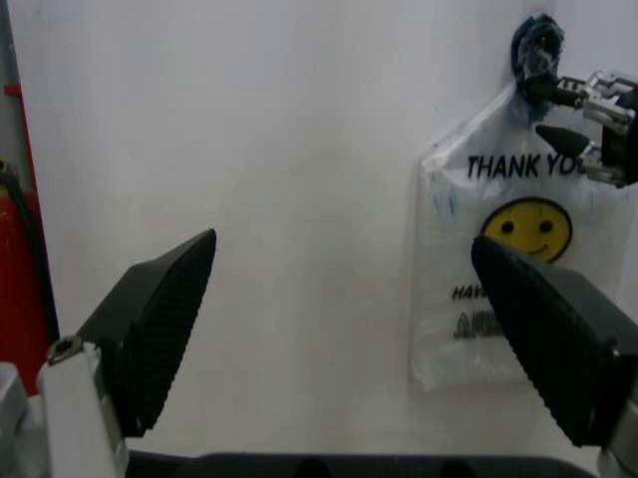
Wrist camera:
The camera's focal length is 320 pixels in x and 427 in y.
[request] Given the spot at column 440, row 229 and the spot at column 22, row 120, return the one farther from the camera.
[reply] the spot at column 22, row 120
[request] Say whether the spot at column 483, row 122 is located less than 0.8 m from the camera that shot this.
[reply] yes
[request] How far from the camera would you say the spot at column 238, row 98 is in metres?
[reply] roughly 0.493 m
